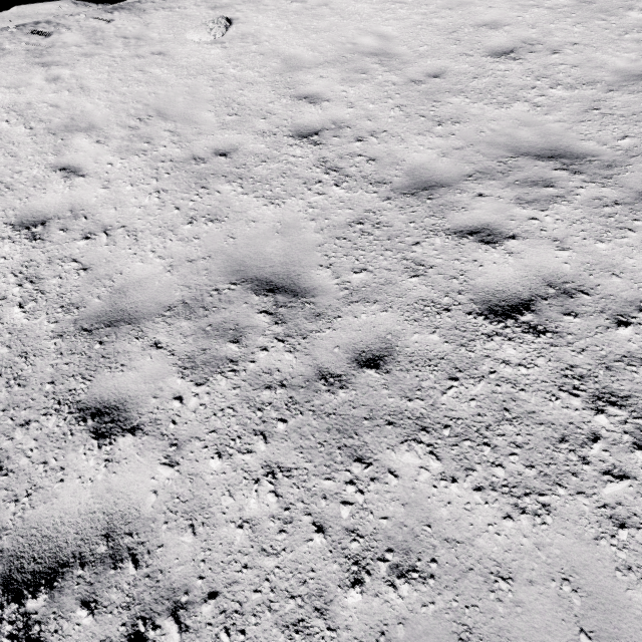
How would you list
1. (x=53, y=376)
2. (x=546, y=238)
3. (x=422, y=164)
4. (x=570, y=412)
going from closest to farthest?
(x=570, y=412)
(x=53, y=376)
(x=546, y=238)
(x=422, y=164)

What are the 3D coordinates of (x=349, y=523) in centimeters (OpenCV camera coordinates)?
(19, 131, 208)

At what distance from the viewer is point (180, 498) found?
2273 millimetres

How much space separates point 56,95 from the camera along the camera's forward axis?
19.7ft

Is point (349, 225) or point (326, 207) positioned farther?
point (326, 207)

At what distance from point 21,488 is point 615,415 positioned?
14.5ft

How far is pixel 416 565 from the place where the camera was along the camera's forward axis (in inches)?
75.7

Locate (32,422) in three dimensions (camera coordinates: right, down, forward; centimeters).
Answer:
(-247, 87, 275)

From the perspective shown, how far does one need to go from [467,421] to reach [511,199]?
115 inches

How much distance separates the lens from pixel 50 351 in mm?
3232

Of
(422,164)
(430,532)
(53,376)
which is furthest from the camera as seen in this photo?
(422,164)

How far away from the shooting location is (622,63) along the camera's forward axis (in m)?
5.36

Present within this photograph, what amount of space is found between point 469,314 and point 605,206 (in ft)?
7.27

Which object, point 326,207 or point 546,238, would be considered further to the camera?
point 326,207

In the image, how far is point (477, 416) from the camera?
2414mm

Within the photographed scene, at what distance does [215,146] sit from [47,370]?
3.94 meters

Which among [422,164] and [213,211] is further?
[422,164]

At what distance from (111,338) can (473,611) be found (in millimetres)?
3614

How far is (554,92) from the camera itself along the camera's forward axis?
17.2 feet

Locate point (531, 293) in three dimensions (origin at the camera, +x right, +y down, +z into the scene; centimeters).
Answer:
(198, -26, 302)

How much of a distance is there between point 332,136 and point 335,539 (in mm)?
5318

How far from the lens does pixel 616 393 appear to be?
7.81ft

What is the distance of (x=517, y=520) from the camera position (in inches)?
78.9
